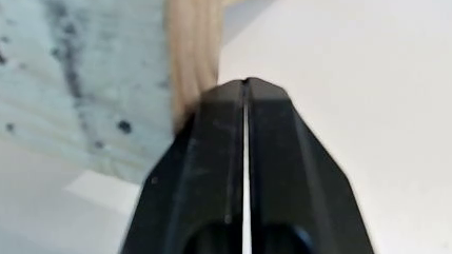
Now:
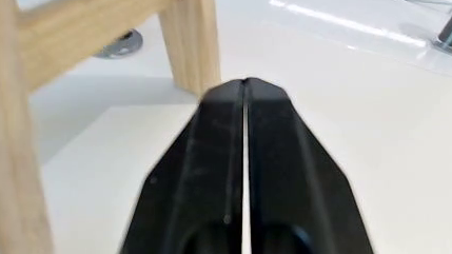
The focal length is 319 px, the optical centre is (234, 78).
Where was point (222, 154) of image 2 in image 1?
on the gripper
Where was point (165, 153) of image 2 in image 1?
on the gripper
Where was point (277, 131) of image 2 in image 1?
on the gripper
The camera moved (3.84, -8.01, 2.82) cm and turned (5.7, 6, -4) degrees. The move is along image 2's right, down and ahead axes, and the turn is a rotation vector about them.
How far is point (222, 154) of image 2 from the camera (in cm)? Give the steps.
Same point in image 1: it moves with the camera, so can't triangulate
Depth by eye ≈ 6.5 cm
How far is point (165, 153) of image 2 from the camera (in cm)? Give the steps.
Same point in image 1: it moves with the camera, so can't triangulate
Depth by eye ≈ 6.8 cm
